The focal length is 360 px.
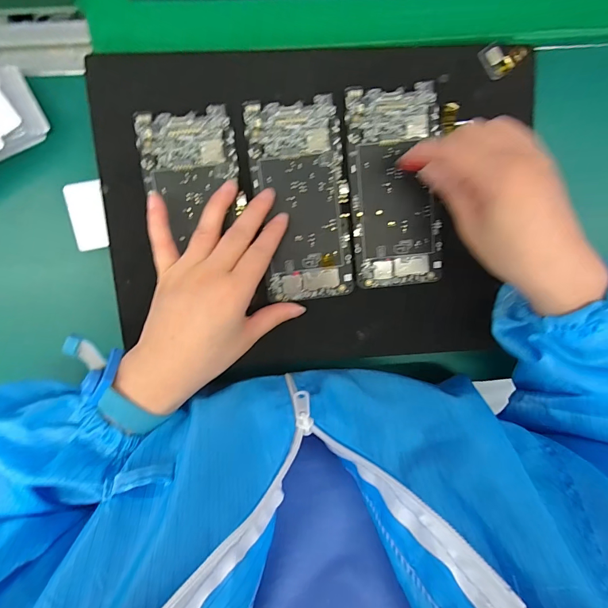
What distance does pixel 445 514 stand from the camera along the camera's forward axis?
0.202 metres

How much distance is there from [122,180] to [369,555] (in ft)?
0.992

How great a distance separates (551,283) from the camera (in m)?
0.216

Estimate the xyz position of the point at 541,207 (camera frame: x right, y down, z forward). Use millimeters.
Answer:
(139, -57, 206)

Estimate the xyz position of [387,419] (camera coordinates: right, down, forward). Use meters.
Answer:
(0.057, 0.079, 0.249)

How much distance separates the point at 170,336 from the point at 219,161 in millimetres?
138

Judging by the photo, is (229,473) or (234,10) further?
(234,10)

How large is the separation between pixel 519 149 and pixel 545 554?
21.4 centimetres

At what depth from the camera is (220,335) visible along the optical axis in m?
0.253

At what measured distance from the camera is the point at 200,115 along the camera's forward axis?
268 mm

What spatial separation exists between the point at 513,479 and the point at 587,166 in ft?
1.112

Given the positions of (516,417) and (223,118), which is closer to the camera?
(223,118)

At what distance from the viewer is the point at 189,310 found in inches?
9.56

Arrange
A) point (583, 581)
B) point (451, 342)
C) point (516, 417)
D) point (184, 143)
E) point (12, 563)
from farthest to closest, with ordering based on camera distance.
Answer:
1. point (451, 342)
2. point (516, 417)
3. point (184, 143)
4. point (12, 563)
5. point (583, 581)

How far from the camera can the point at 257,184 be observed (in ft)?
0.918

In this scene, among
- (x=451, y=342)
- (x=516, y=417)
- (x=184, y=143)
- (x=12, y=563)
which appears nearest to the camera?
(x=12, y=563)

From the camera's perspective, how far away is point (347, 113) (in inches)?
10.71

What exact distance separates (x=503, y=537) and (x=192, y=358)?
0.203 m

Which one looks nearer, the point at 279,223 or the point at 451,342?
the point at 279,223

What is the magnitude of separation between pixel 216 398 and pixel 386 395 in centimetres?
12.4

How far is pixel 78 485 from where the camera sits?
0.228 metres

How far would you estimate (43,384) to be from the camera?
0.905 ft

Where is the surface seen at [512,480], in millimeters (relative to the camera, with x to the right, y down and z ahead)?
(117, 98, 203)
